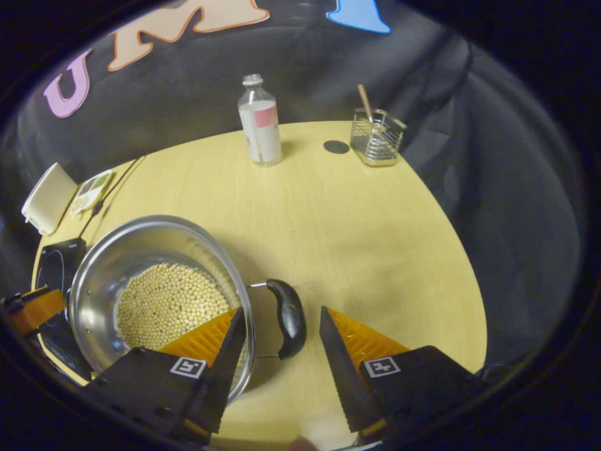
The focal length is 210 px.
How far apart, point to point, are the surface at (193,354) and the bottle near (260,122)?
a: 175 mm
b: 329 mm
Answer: b
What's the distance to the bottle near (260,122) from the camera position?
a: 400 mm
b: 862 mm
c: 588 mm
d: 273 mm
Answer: d
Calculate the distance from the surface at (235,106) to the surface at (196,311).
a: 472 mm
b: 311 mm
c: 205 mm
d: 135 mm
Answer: a
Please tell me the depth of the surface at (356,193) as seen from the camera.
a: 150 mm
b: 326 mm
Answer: b
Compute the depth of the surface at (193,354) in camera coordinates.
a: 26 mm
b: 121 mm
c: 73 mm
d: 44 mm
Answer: c
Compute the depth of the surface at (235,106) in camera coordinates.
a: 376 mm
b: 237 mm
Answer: a
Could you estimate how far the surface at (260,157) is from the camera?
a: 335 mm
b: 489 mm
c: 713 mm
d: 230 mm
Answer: a
